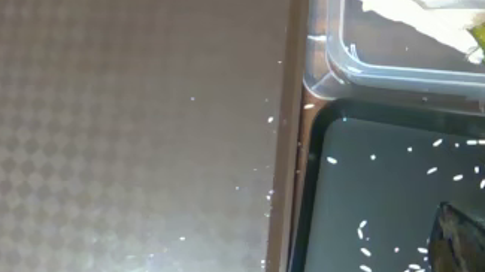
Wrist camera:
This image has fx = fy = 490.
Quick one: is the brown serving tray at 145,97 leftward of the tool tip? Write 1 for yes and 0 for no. 1
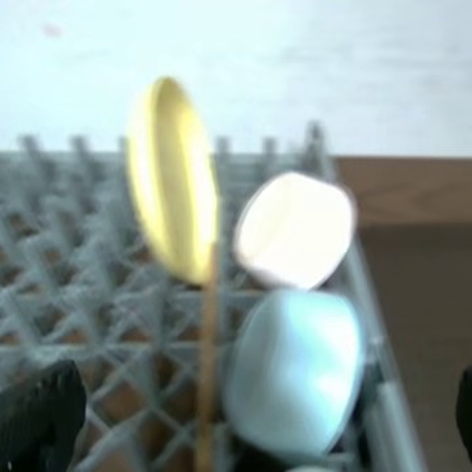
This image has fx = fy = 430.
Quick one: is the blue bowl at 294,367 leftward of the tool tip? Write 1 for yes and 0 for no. 0
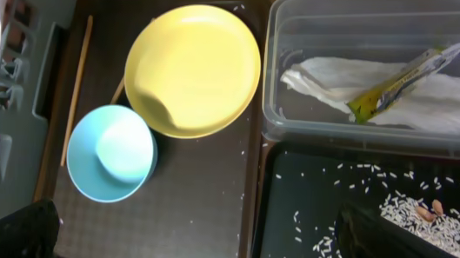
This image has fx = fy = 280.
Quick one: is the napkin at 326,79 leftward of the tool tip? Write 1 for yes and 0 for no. 0
